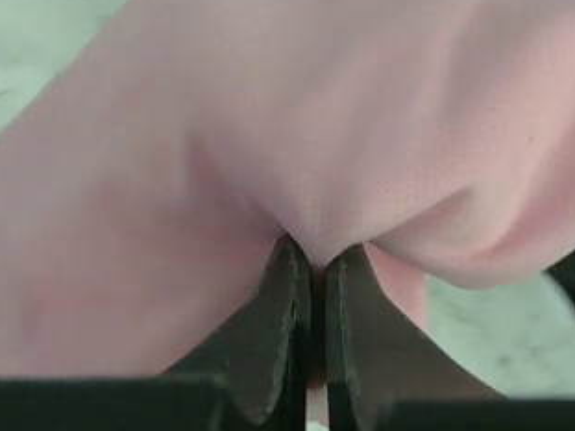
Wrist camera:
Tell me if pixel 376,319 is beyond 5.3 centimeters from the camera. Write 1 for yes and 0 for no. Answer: 1
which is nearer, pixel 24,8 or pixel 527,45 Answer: pixel 527,45
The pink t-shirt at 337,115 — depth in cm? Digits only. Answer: 12.7
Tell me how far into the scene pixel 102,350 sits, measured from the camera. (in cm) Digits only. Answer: 14.3
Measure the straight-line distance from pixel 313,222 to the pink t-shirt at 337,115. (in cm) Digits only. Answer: 2.0
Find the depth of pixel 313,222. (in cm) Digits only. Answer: 12.2
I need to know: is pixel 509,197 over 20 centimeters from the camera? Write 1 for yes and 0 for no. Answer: 0
